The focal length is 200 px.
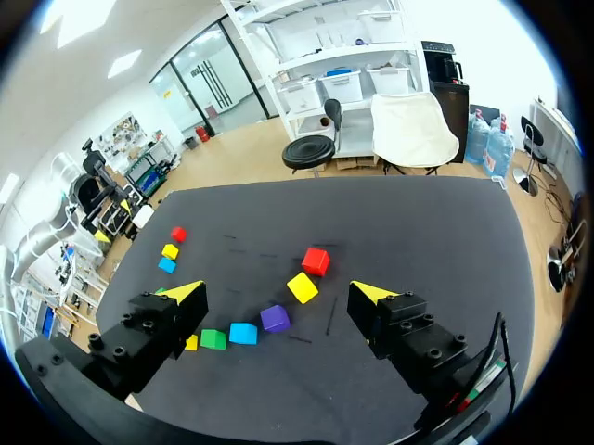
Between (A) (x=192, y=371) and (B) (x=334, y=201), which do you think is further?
(B) (x=334, y=201)

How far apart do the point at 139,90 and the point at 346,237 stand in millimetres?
5612

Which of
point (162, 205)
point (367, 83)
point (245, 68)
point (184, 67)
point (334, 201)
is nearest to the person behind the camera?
point (334, 201)

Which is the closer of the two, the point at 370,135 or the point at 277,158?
the point at 370,135

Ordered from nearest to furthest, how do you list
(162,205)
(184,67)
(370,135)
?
1. (162,205)
2. (370,135)
3. (184,67)

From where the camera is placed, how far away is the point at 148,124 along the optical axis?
11.685 ft

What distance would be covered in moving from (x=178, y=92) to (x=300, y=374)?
17.187 feet

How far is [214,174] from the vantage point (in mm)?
2641

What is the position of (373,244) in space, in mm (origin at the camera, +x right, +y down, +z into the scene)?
(144, 46, 291)

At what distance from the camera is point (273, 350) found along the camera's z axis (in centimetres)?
23.3

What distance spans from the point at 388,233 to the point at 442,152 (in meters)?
0.960

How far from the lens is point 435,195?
0.964 feet

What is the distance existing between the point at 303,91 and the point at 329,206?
1.181 m

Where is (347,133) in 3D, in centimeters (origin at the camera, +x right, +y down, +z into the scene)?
(59.7, -77.0, 166.7)

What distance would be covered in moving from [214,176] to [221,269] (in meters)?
2.473

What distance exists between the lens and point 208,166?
2987mm

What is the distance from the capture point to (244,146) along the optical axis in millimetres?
2961

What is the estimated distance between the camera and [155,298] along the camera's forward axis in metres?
0.068

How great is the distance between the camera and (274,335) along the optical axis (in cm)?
25.0

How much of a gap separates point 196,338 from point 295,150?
1.059 meters

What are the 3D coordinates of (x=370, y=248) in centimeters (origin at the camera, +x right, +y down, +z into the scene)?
(13.8, 5.3, 28.8)

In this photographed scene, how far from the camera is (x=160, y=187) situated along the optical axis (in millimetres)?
3474
